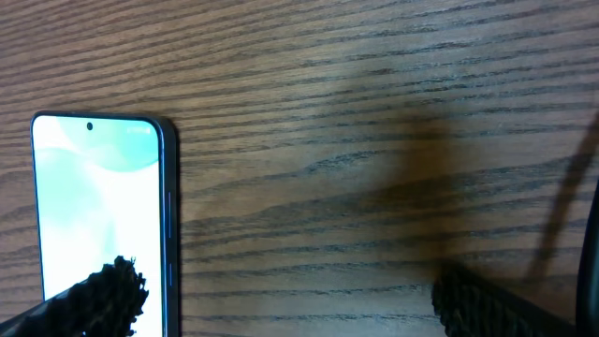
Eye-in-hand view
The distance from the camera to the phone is 12.4 cm.
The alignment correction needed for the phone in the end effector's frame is 7.9 cm left and 2.4 cm up.
